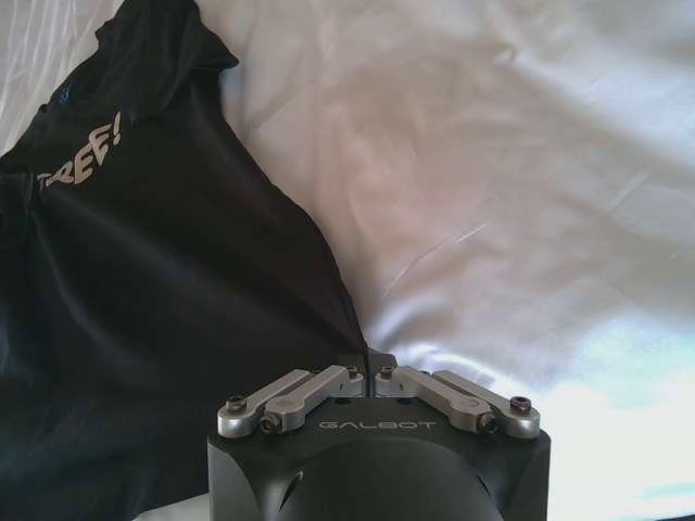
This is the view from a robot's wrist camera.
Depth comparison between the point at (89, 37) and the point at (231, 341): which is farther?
the point at (89, 37)
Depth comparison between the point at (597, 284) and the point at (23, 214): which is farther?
the point at (23, 214)
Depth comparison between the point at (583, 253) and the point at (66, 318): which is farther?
the point at (66, 318)
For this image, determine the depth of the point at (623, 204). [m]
around 0.211 m
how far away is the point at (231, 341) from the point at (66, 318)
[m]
around 0.212 m
